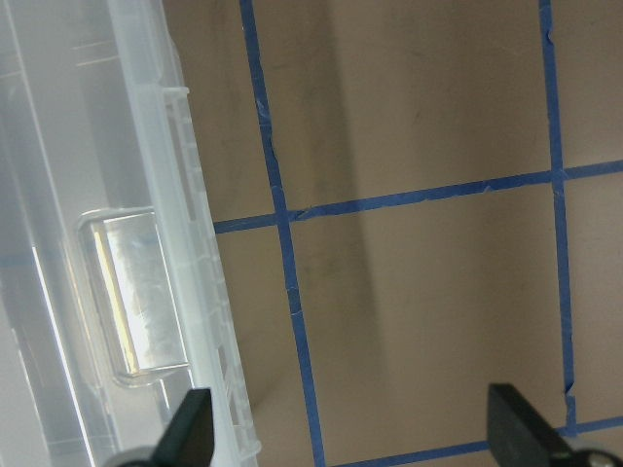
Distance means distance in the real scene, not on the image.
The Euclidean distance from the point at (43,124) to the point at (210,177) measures 134 mm.
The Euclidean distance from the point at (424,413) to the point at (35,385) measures 339 mm.
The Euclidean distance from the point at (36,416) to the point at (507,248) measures 428 mm.
